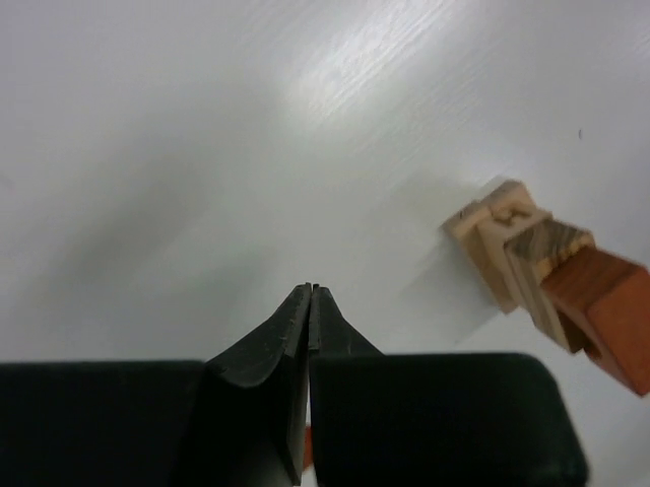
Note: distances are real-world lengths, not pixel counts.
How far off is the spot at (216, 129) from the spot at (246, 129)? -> 1.5 centimeters.
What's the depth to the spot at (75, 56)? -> 19.0 centimeters.
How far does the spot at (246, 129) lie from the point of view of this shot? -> 21.2 centimeters.
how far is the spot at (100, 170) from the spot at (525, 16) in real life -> 24.5 centimeters.
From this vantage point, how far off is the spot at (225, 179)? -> 21.9 centimeters.
